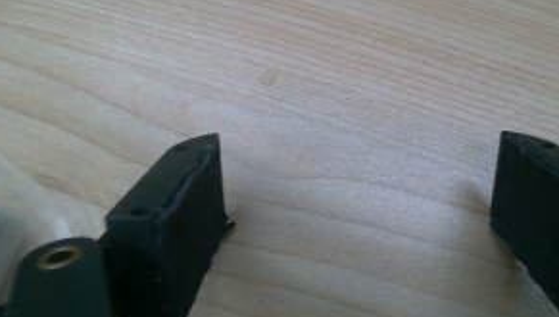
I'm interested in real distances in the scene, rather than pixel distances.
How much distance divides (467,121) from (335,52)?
0.145 ft

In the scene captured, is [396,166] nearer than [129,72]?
Yes

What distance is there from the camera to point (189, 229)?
75 mm

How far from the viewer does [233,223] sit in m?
0.107

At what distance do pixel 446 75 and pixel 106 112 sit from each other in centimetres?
10.0

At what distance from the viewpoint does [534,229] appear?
2.88 inches

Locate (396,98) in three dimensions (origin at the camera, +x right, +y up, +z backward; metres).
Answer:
(0.034, 0.017, -0.117)

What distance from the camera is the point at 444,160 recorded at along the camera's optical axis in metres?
0.108

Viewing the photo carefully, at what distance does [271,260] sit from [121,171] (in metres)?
0.047

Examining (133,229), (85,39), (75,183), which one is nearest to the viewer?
(133,229)

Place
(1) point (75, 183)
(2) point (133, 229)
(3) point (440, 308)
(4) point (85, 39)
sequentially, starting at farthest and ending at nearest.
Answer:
1. (4) point (85, 39)
2. (1) point (75, 183)
3. (3) point (440, 308)
4. (2) point (133, 229)

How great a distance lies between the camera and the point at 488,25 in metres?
0.125

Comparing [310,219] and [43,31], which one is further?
[43,31]

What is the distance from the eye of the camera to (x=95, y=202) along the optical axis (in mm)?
113

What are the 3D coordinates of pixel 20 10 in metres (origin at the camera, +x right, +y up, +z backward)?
(-0.086, 0.050, -0.145)

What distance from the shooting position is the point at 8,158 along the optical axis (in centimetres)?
12.1

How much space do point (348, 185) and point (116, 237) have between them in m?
0.060

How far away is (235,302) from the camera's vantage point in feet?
0.327

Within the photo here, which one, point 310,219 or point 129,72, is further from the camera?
point 129,72

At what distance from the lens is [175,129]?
0.394ft

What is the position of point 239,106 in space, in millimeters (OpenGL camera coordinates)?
(-11, 15, -121)

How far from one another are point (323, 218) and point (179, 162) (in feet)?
0.134

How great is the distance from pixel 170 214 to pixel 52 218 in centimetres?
6.1
